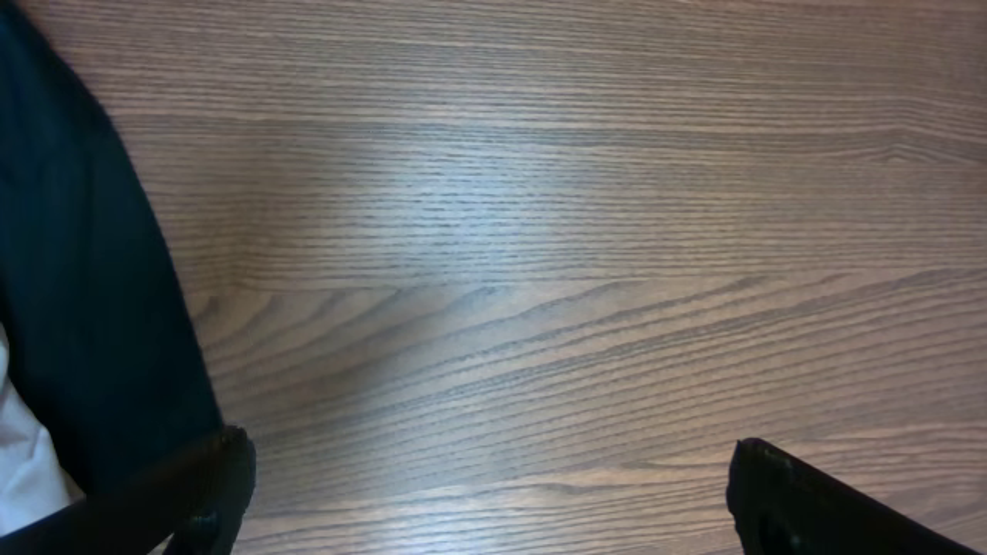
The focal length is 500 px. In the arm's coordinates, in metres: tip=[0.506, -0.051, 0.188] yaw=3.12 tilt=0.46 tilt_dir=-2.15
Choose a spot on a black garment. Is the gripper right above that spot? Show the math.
Black garment: pixel (108, 369)
Where the gripper would land: (407, 315)
Gap right in the picture ≈ -0.143 m
Gap up in the picture ≈ -0.020 m
Picture right, in the arm's axes = (cos(yaw), sin(yaw)) = (cos(3.12), sin(3.12)) = (-1.000, 0.022)
Picture up, in the arm's axes = (-sin(yaw), cos(yaw)) = (-0.022, -1.000)
Move = gap right · picture right + gap up · picture up = -0.143 · (-1.000, 0.022) + (-0.020) · (-0.022, -1.000) = (0.143, 0.017) m
Goal = tip + move = (0.506, -0.051) + (0.143, 0.017) = (0.649, -0.034) m
Distance to move = √(0.143² + 0.017²) = 0.144 m
Lined up (within 0.02 m)? 0.144 ≥ 0.02, so no
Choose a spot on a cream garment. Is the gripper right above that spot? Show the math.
Cream garment: pixel (33, 483)
Where the gripper would land: (407, 315)
Gap right in the picture ≈ -0.163 m
Gap up in the picture ≈ -0.064 m
Picture right, in the arm's axes = (cos(yaw), sin(yaw)) = (cos(3.12), sin(3.12)) = (-1.000, 0.022)
Picture up, in the arm's axes = (-sin(yaw), cos(yaw)) = (-0.022, -1.000)
Move = gap right · picture right + gap up · picture up = -0.163 · (-1.000, 0.022) + (-0.064) · (-0.022, -1.000) = (0.164, 0.060) m
Goal = tip + move = (0.506, -0.051) + (0.164, 0.060) = (0.670, 0.009) m
Distance to move = √(0.164² + 0.060²) = 0.175 m
Lined up (within 0.02 m)? 0.175 ≥ 0.02, so no
